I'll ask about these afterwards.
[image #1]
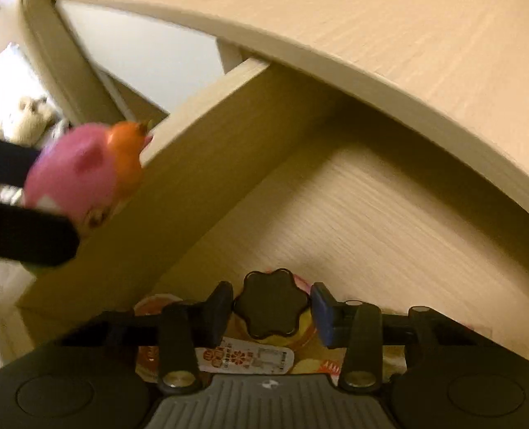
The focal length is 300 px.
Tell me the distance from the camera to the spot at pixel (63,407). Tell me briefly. Somewhere near 3.9 centimeters.
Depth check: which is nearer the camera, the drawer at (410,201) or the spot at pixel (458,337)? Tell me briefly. The spot at pixel (458,337) is the nearer one.
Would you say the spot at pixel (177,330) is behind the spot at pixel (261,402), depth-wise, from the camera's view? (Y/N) Y
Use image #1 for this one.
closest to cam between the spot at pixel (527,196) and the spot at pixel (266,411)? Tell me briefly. The closer one is the spot at pixel (266,411).
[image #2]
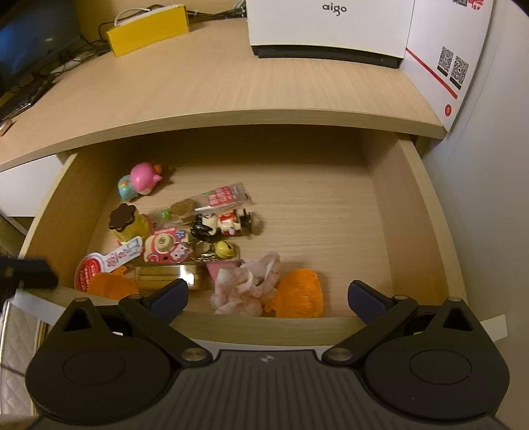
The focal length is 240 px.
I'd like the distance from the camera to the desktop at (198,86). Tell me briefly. 25.9 centimeters, roughly.
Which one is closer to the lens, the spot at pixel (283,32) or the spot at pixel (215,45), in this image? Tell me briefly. The spot at pixel (283,32), it seems.
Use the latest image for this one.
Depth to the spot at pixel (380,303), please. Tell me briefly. Roughly 9.1 centimeters.
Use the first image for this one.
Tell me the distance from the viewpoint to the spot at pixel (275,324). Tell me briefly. Its depth is about 13.0 centimeters.
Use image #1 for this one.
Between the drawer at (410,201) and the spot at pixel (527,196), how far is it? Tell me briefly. I get 12.7 centimeters.
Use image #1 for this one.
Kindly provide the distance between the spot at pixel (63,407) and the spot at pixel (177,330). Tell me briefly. Best guess: 4.0 centimeters.
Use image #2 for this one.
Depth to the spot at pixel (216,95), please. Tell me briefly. Depth: 24.2 centimeters.
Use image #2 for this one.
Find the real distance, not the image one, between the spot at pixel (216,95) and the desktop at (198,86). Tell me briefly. Looks like 4.1 centimeters.
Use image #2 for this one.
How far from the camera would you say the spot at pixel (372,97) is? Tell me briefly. Roughly 22.3 centimeters from the viewpoint.
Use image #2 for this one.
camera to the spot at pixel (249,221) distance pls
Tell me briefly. The camera is 30.6 centimeters from the spot at pixel (249,221).
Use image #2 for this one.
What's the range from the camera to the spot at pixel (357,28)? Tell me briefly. Depth: 23.4 centimeters.
